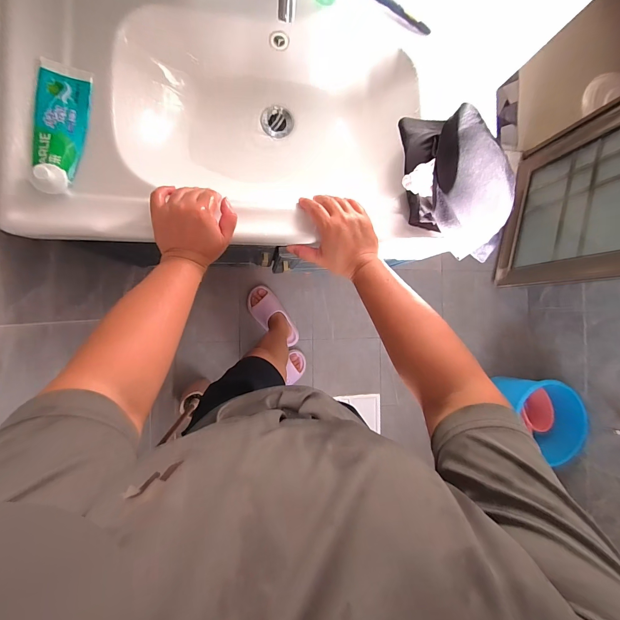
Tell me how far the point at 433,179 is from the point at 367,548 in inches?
18.20

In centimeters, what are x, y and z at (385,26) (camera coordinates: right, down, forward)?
(12.8, -48.0, 51.7)

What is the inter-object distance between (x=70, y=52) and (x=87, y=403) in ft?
1.609

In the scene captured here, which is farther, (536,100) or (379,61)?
(536,100)

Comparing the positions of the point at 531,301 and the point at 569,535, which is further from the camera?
the point at 531,301

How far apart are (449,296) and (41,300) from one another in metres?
1.357

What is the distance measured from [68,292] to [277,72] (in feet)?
1.718

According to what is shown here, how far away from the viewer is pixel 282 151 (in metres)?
0.600

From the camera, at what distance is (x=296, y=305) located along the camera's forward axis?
1290 millimetres

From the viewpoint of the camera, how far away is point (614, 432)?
40.24 inches

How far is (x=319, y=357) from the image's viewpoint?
1.305m

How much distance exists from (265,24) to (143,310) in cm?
50.6

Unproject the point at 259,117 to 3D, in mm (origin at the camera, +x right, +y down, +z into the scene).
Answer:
(-93, -357, 573)

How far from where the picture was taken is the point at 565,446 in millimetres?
1221

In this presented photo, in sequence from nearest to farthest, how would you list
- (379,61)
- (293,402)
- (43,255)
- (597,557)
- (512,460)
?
(597,557) < (512,460) < (293,402) < (43,255) < (379,61)

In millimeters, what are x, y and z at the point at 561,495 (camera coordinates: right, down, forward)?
(183, 134, 227)

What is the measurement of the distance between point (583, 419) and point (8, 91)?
170.7cm

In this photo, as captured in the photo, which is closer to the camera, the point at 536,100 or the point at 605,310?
the point at 605,310

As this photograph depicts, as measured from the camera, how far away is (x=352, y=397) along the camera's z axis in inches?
50.89

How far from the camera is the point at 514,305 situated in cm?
150.8

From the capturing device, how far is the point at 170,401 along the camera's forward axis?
1.175 m

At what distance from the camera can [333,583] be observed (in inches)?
6.34

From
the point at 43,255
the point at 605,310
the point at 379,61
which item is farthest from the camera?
the point at 605,310
